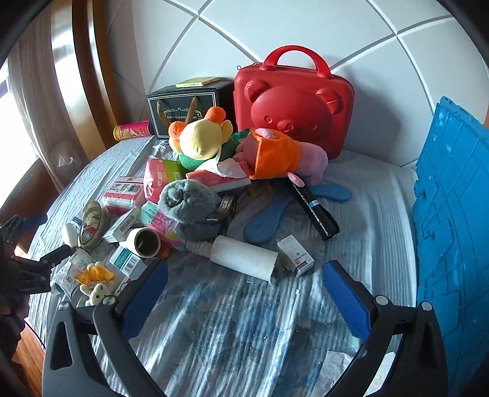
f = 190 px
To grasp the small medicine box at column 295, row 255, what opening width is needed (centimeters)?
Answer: 4.1
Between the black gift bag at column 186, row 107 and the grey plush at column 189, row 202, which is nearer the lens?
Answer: grey plush
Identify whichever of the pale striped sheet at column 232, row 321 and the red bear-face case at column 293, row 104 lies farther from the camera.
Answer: red bear-face case
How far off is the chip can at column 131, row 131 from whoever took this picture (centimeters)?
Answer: 61.3
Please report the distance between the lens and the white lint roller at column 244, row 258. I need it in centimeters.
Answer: 26.8
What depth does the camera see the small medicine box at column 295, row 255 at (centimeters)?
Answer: 27.4
